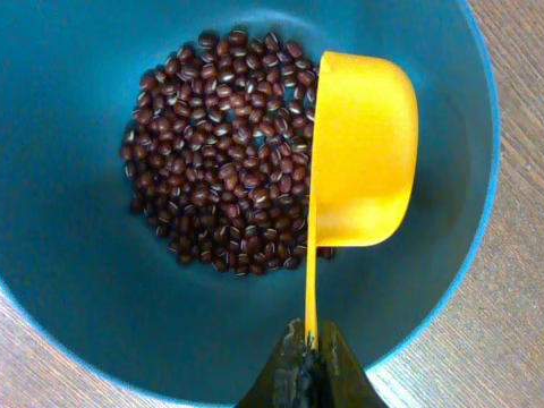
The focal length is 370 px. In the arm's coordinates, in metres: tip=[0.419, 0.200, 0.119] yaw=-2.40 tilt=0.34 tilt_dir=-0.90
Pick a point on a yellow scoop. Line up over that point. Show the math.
Yellow scoop: at (367, 118)
Spot straight below the gripper: (313, 260)
Error right in the picture: about 0.016 m
Error up in the picture: about 0.059 m
Picture right, in the arm's axes = (cos(yaw), sin(yaw)) = (cos(-2.40), sin(-2.40)) = (-0.737, -0.675)
Picture up, in the arm's axes = (-sin(yaw), cos(yaw)) = (0.675, -0.737)
Move = error right * picture right + error up * picture up = 0.016 * (-0.737, -0.675) + 0.059 * (0.675, -0.737) = (0.028, -0.054) m
New position = tip + move = (0.419, 0.200) + (0.028, -0.054) = (0.447, 0.146) m
Distance to move = sqrt(0.028^2 + (-0.054)^2) = 0.061 m
Already lined up (within 0.02 m)? 0.061 >= 0.02, so no
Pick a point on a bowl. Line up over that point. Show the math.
Bowl: at (168, 326)
Spot straight below the gripper: (313, 260)
Error right in the picture: about -0.059 m
Error up in the picture: about -0.020 m
Picture right, in the arm's axes = (cos(yaw), sin(yaw)) = (cos(-2.40), sin(-2.40)) = (-0.737, -0.675)
Picture up, in the arm's axes = (-sin(yaw), cos(yaw)) = (0.675, -0.737)
Move = error right * picture right + error up * picture up = -0.059 * (-0.737, -0.675) + (-0.020) * (0.675, -0.737) = (0.030, 0.055) m
New position = tip + move = (0.419, 0.200) + (0.030, 0.055) = (0.449, 0.255) m
Distance to move = sqrt(0.030^2 + 0.055^2) = 0.063 m
Already lined up (within 0.02 m)? 0.063 >= 0.02, so no
